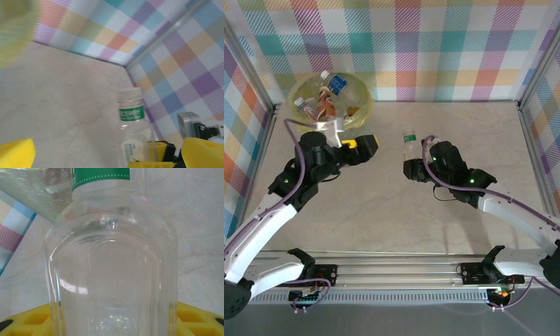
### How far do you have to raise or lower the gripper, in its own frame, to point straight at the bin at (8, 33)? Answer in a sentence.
The gripper-frame vertical offset from the gripper line to the bin at (8, 33) comes out to 0.061 m up.

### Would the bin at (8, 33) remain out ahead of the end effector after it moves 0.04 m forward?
Yes.

